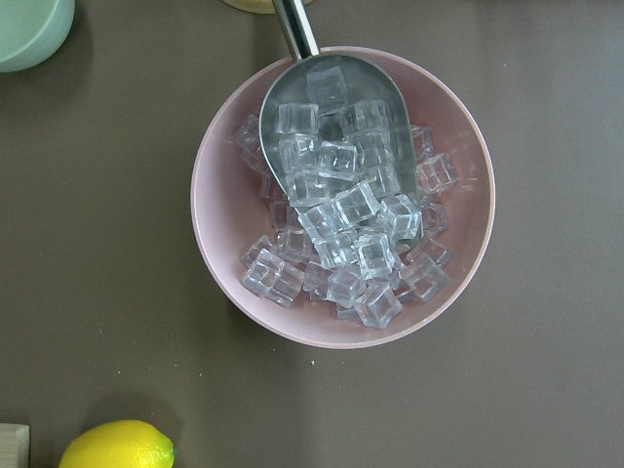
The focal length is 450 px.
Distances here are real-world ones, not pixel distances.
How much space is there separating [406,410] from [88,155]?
359 mm

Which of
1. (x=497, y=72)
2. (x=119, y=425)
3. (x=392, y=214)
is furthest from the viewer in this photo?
(x=497, y=72)

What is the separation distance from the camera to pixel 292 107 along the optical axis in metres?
0.304

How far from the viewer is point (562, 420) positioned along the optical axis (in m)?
0.372

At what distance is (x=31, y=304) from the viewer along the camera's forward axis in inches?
15.92

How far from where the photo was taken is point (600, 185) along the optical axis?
379mm

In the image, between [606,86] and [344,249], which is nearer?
[344,249]

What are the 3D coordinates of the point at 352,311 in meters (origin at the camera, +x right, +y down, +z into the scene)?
(0.028, 0.057, 0.326)

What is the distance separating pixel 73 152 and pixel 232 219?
0.591 feet

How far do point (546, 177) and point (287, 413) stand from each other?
0.299 m

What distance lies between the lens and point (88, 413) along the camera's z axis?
1.300ft

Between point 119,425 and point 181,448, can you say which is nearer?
point 119,425

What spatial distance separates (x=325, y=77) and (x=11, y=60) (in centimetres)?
26.1

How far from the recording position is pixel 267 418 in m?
0.387

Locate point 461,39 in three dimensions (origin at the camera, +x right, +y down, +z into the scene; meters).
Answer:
(0.129, -0.168, 0.393)

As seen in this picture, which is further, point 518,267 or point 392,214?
point 518,267

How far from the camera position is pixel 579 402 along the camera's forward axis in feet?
1.221

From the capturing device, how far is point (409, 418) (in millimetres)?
380

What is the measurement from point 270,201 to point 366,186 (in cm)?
10.4

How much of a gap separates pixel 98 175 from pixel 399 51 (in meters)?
0.290

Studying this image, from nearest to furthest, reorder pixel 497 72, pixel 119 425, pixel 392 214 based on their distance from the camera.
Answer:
pixel 392 214, pixel 119 425, pixel 497 72

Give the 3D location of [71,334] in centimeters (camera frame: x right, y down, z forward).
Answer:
(-21.5, 9.1, 40.1)

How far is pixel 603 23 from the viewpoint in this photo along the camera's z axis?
1.265ft
